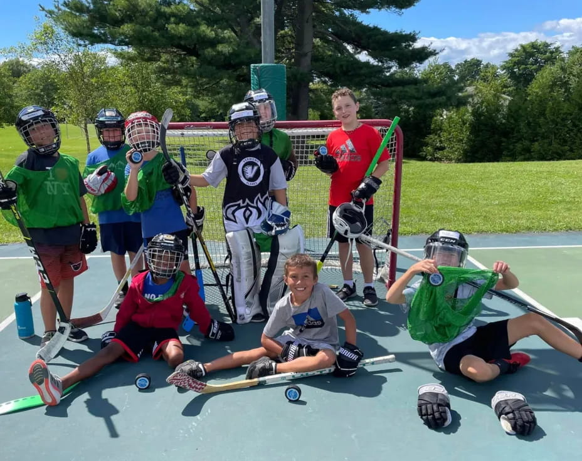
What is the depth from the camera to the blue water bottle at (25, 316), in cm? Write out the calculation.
Edges: (21, 293), (26, 339)
Physical size across the view ≈ 34.8 cm
Size in pixels = √((26 − 21)² + (339 − 293)²) = 46 px
Focal length ≈ 490 px
Depth = focal length × physical size ÷ size in pixels = 490 × 34.8 ÷ 46 = 370.7 cm
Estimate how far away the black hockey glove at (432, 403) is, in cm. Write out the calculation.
Edges: (434, 383), (434, 429)
Physical size across the view ≈ 24.6 cm
Size in pixels = 429 − 383 = 46 px
Depth = focal length × physical size ÷ size in pixels = 490 × 24.6 ÷ 46 = 262.0 cm
